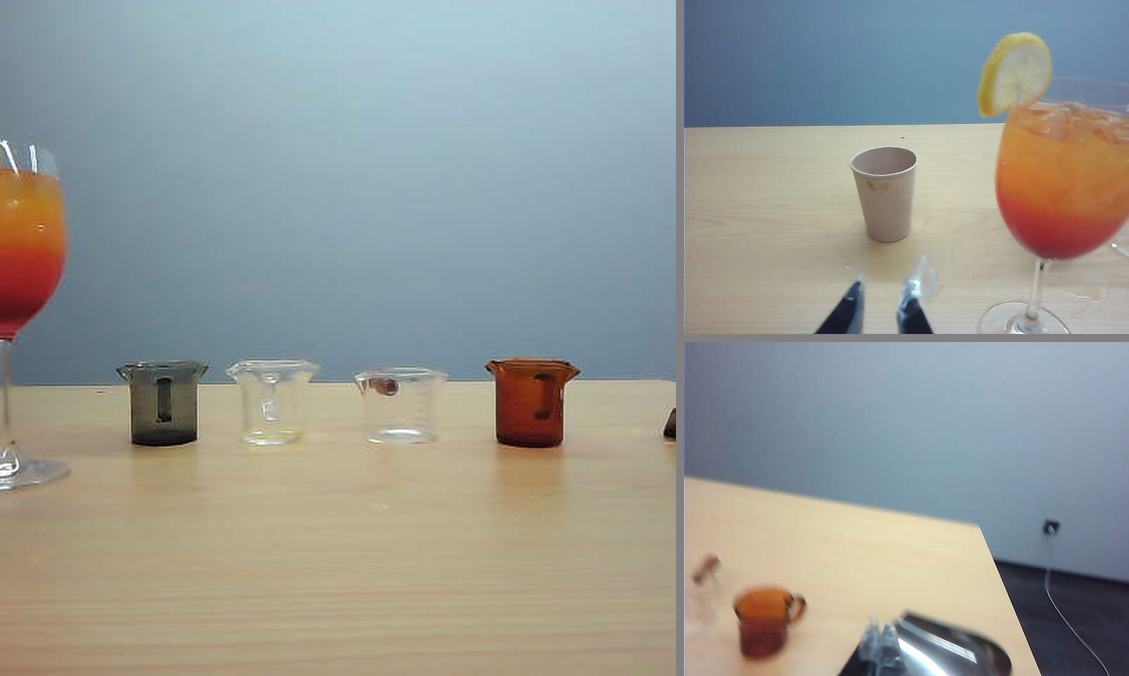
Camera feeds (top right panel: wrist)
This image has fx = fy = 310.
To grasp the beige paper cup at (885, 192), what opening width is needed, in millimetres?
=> 60 millimetres
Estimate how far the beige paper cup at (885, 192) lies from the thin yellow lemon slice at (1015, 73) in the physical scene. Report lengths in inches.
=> 7.5 inches
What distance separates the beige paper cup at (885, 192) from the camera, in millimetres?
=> 324 millimetres
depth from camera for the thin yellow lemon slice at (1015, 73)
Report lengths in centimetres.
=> 16.9 centimetres
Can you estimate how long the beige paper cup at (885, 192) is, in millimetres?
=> 111 millimetres
